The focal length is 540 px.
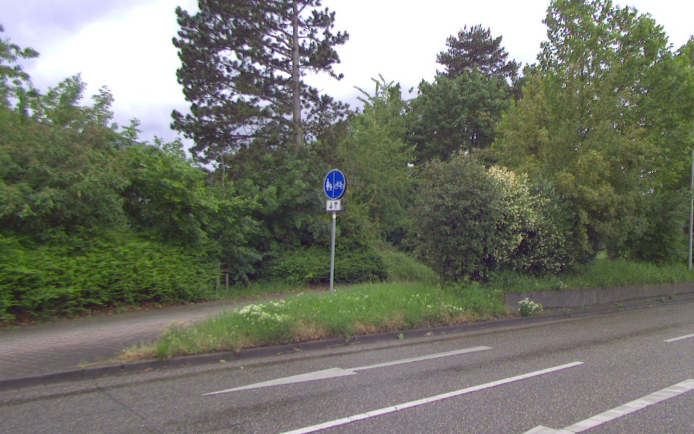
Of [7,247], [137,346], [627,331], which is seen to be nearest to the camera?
[137,346]

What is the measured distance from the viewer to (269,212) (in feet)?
76.1

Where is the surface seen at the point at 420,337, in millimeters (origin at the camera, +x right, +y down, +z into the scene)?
(1339, 2107, 9622)

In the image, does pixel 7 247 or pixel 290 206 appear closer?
pixel 7 247

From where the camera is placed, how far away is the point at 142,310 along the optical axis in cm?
1293

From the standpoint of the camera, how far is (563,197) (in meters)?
14.7

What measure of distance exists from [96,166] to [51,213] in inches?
132

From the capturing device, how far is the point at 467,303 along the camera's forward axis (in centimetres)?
1149

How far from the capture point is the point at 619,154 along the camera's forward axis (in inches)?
594

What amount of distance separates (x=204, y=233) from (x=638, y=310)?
12051 mm

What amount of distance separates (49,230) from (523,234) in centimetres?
1113

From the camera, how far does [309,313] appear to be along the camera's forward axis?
9311 mm

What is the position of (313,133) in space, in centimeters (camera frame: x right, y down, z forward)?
(-155, -378, 2605)

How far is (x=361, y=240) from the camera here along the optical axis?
70.4 feet

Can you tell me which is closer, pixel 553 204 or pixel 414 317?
pixel 414 317

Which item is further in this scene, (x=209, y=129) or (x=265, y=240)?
(x=209, y=129)

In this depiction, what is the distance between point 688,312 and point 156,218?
15.0 m

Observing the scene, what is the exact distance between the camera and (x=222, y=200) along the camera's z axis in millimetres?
15785

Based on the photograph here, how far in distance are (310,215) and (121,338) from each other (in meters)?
11.4

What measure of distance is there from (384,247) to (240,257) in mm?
9664

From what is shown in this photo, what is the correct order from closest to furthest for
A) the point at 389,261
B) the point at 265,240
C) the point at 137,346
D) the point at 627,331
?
the point at 137,346, the point at 627,331, the point at 265,240, the point at 389,261

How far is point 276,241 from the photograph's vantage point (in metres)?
23.1

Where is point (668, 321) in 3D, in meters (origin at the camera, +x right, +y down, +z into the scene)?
(7.38, 2.31, 11.62)
